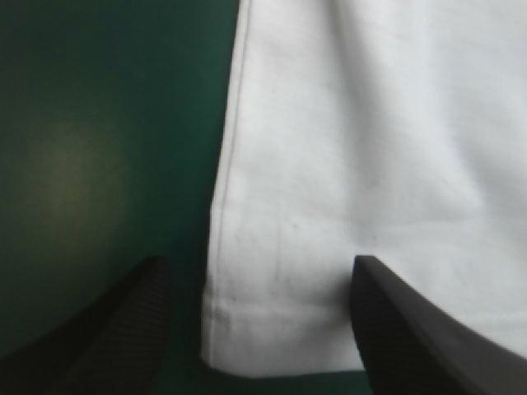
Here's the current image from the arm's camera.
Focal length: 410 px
**I'm aiming for the T-shirt seen at (346, 164): left or right from here? Format: JSON**
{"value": "right"}

**Up or down from the gripper's aim in the wrist cam: how far to the T-shirt seen at (346, 164)? Give it in inches. Format: JSON Positive means down.**
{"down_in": -1.1}

**Advance the TCP 2 inches along its approach direction: would it remain short of the T-shirt seen at (346, 164)? Format: JSON**
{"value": false}

